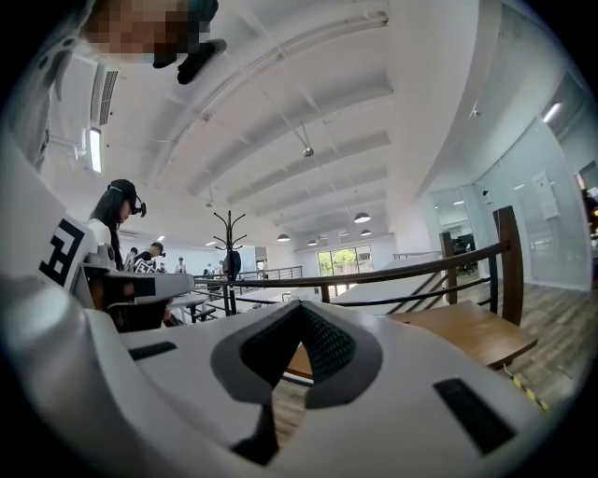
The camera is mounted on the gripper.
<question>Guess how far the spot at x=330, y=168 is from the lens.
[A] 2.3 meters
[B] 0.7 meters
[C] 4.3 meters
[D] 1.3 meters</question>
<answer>C</answer>
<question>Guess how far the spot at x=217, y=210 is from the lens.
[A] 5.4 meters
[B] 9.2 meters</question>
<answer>A</answer>
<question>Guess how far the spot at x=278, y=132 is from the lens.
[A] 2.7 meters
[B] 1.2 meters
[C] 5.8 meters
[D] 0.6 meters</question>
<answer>A</answer>
